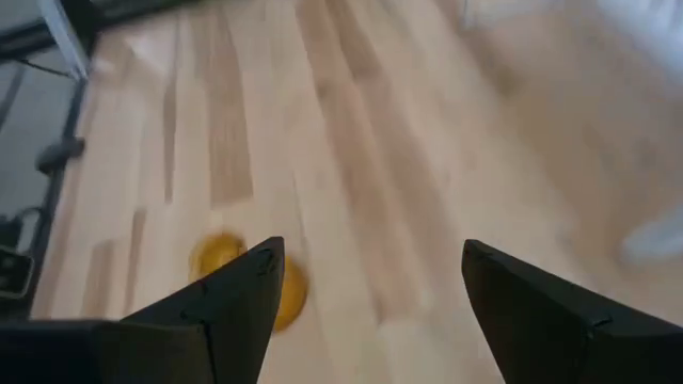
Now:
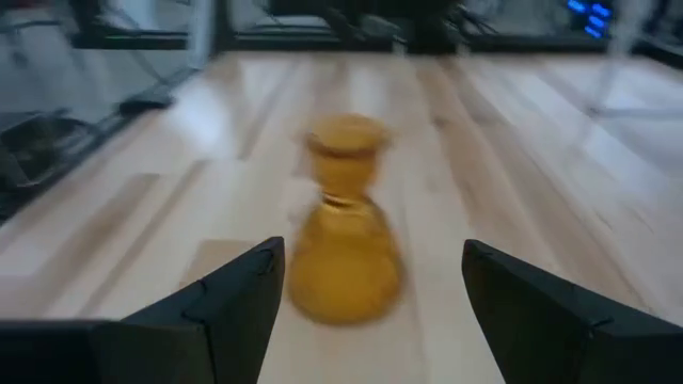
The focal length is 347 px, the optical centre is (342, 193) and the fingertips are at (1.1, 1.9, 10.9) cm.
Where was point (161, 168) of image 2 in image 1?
[111, 231]
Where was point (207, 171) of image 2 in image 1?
[146, 222]
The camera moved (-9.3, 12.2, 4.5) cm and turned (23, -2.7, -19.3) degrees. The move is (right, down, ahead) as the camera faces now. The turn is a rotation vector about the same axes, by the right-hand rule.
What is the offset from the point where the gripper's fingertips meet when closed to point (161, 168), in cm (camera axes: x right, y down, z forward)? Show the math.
Same point in image 1: (111, 231)
Lens distortion: small
Corrected for the turn = (111, 231) rotated by (-23, 2.7, 19.3) degrees = (92, 294)
Disparity in y = 294 - 168 = 126 px
Pixels from centre = 294 - 193 = 101 px
Depth = (focal length · move down - pixels from centre · move ahead) / disparity = (347 · 12.2 - 101 · 4.5) / 126 = (4233.4 - 454.5) / 126 = 3778.9 / 126 = 30.0 cm
Right of the camera = (x - centre x) · depth / focal length = (161 - 342) · 30.0 / 347 = -15.6 cm
Down from the camera = (y - centre y) · depth / focal length = (168 - 193) · 30.0 / 347 = -2.2 cm
Offset = (right, down, depth) - fingertips = (-15.6, -2.2, 30.0) - (1.1, 1.9, 10.9) = (-16.7, -4.1, 19.1) cm
Is that point where the fingertips would close? no
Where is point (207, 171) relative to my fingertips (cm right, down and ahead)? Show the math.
Same point in image 1: (146, 222)
Lens distortion: small
Corrected for the turn = (146, 222) rotated by (-23, 2.7, 19.3) degrees = (130, 298)
Disparity in y = 298 - 171 = 127 px
Pixels from centre = 298 - 193 = 105 px
Depth = (focal length · move down - pixels from centre · move ahead) / disparity = (347 · 12.2 - 105 · 4.5) / 127 = (4233.4 - 472.5) / 127 = 3760.9 / 127 = 29.6 cm
Right of the camera = (x - centre x) · depth / focal length = (207 - 342) · 29.6 / 347 = -11.5 cm
Down from the camera = (y - centre y) · depth / focal length = (171 - 193) · 29.6 / 347 = -1.9 cm
Offset = (right, down, depth) - fingertips = (-11.5, -1.9, 29.6) - (1.1, 1.9, 10.9) = (-12.6, -3.8, 18.7) cm
Is that point where the fingertips would close? no
